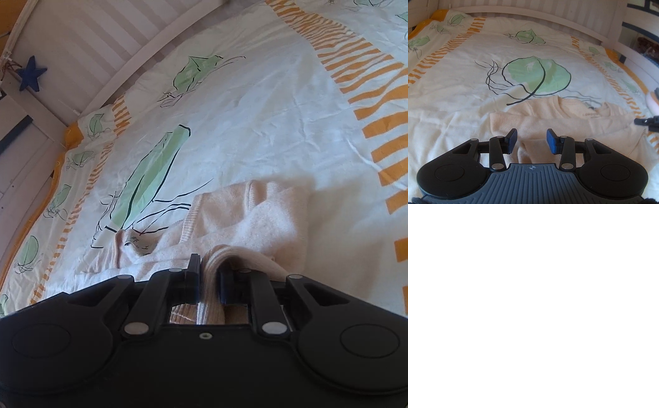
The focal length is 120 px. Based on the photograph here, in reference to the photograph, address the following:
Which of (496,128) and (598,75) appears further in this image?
(598,75)

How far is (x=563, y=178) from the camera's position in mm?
50

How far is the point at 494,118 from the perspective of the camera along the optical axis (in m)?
0.190

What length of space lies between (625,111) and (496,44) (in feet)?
2.002

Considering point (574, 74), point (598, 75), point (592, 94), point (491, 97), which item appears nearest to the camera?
point (491, 97)

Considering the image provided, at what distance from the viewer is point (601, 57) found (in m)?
0.877

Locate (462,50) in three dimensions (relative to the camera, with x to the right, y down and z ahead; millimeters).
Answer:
(-302, -224, 403)

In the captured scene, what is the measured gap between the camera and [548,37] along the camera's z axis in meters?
0.836

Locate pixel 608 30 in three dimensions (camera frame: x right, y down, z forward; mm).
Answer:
(888, -848, 982)

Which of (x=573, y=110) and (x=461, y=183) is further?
(x=573, y=110)

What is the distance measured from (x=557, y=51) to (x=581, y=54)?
27.3cm

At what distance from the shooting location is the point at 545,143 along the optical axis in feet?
0.512

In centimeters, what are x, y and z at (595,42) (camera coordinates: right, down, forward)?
(70.2, -67.9, 107.7)

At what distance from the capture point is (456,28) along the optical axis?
580mm

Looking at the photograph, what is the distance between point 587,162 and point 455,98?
0.251 m

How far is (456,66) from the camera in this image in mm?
308

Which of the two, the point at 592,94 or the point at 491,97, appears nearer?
the point at 491,97

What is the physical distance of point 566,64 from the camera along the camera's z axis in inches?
18.75

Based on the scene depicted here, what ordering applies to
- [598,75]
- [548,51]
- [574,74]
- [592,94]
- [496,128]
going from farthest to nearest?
[548,51], [598,75], [574,74], [592,94], [496,128]

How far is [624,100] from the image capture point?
392 mm

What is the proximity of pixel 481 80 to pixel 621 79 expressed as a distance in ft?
2.539

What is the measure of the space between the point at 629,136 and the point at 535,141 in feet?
0.812

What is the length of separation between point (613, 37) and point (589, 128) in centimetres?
134.7
